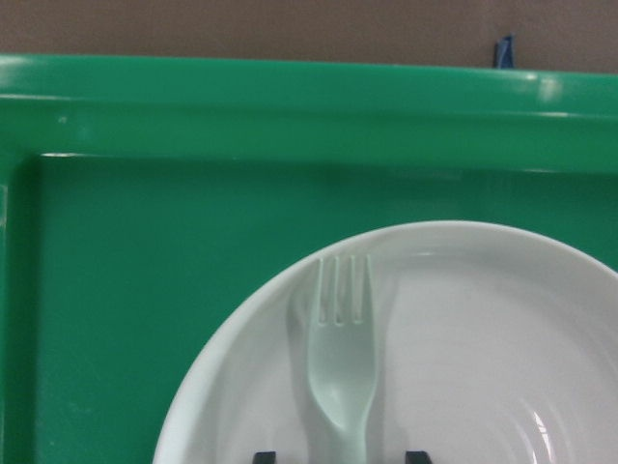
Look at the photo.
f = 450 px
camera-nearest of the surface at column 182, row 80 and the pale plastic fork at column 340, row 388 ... surface at column 182, row 80
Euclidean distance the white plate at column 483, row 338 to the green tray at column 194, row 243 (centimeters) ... 10.8
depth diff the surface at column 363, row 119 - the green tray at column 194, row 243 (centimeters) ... -2.8
